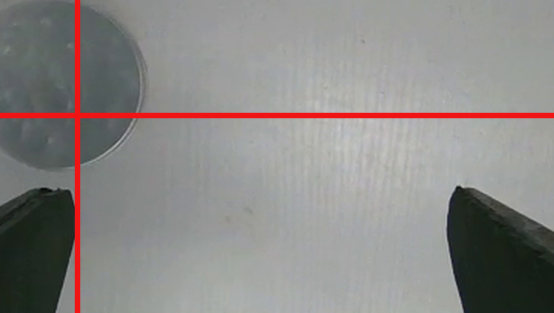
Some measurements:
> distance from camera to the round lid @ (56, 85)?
31.9 centimetres
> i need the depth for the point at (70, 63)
31.8 centimetres
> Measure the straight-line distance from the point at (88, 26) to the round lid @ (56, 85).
3.3 centimetres
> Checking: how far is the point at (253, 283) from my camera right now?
34.8 centimetres
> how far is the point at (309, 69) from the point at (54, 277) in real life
22.1 centimetres
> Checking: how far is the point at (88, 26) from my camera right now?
31.8 centimetres
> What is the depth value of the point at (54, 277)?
13.9 centimetres
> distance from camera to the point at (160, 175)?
33.5 centimetres
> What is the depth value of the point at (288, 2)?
33.4 centimetres
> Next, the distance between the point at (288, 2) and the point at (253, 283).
14.8 centimetres
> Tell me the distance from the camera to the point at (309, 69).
33.9 centimetres
